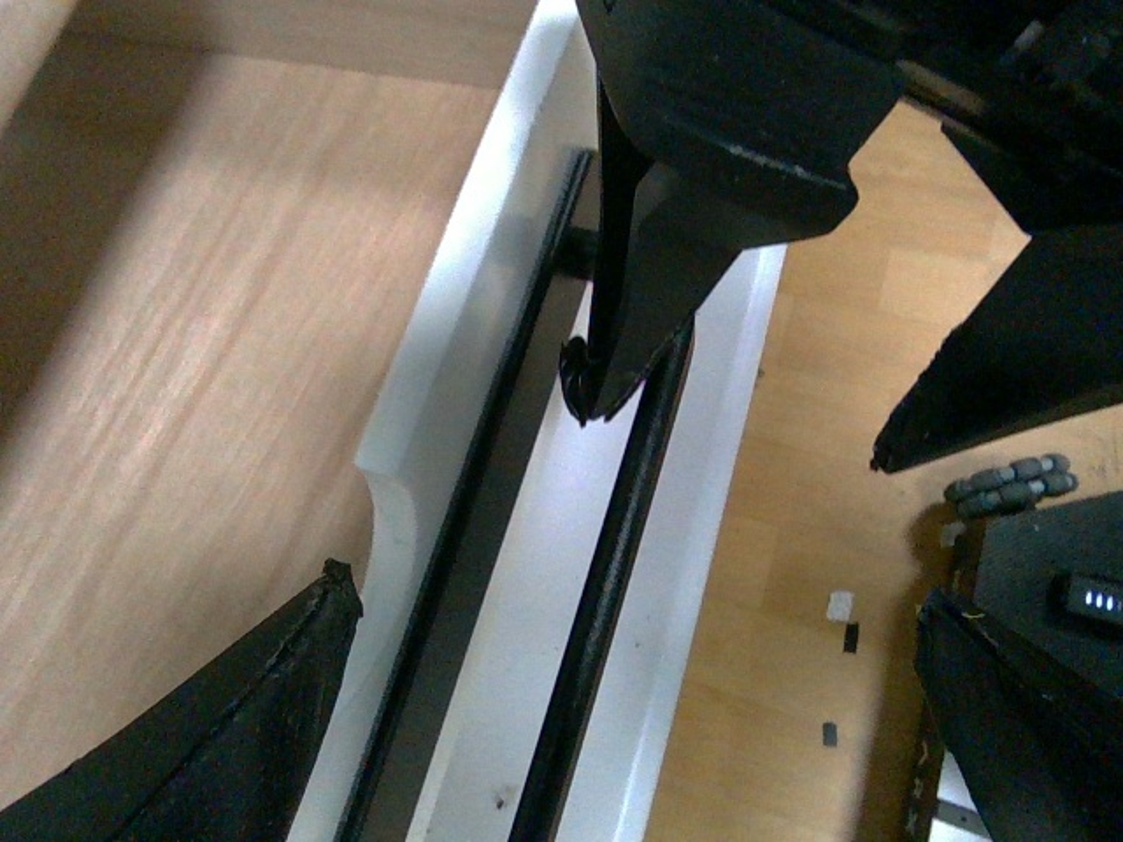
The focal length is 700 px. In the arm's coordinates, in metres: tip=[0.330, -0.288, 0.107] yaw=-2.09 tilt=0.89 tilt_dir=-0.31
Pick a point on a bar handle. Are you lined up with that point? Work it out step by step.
Bar handle: pixel (606, 581)
Going straight down, the gripper lands at: (645, 599)
Offset right in the image: about -0.006 m
Offset up in the image: about 0.003 m
Image right, in the arm's axes = (cos(yaw), sin(yaw)) = (cos(-2.09), sin(-2.09)) = (-0.496, -0.868)
Image up, in the arm's axes = (-sin(yaw), cos(yaw)) = (0.868, -0.496)
Move = offset right * image right + offset up * image up = -0.006 * (-0.496, -0.868) + 0.003 * (0.868, -0.496) = (0.006, 0.004) m
Target = tip + move = (0.330, -0.288) + (0.006, 0.004) = (0.336, -0.284) m
Length of the move = sqrt(0.006^2 + 0.004^2) = 0.007 m
Lined up (within 0.02 m)? 0.007 < 0.02, so yes
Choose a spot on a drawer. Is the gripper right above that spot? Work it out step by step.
Drawer: pixel (209, 351)
Going straight down, the gripper lands at: (645, 599)
Offset right in the image: about -0.162 m
Offset up in the image: about 0.096 m
Image right, in the arm's axes = (cos(yaw), sin(yaw)) = (cos(-2.09), sin(-2.09)) = (-0.496, -0.868)
Image up, in the arm's axes = (-sin(yaw), cos(yaw)) = (0.868, -0.496)
Move = offset right * image right + offset up * image up = -0.162 * (-0.496, -0.868) + 0.096 * (0.868, -0.496) = (0.164, 0.093) m
Target = tip + move = (0.330, -0.288) + (0.164, 0.093) = (0.494, -0.195) m
Length of the move = sqrt(0.164^2 + 0.093^2) = 0.189 m
Lined up (within 0.02 m)? 0.189 >= 0.02, so no
